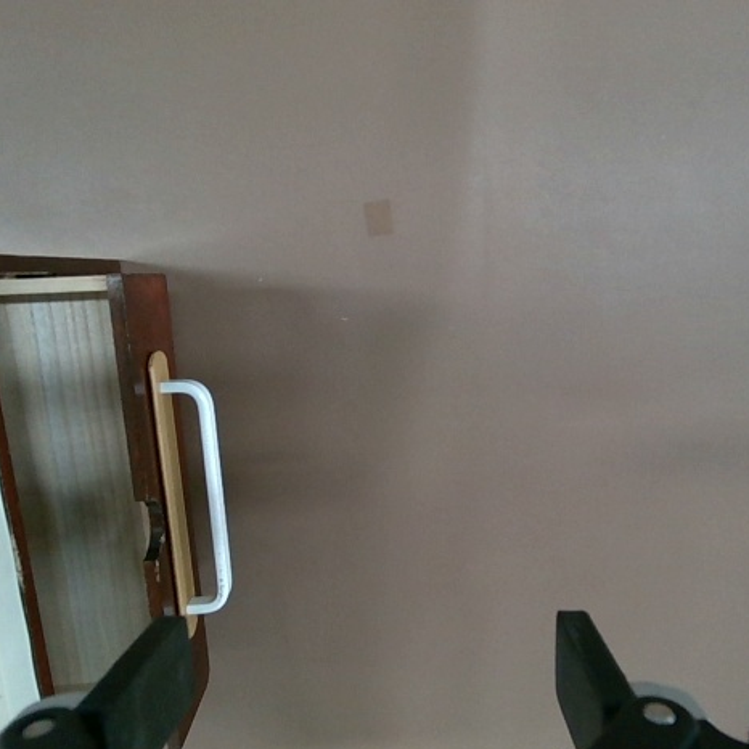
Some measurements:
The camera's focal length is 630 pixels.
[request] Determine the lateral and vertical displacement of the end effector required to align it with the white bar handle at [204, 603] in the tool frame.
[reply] 13.7 centimetres left; 14.3 centimetres down
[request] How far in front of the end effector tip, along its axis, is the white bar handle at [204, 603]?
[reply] approx. 26.3 centimetres
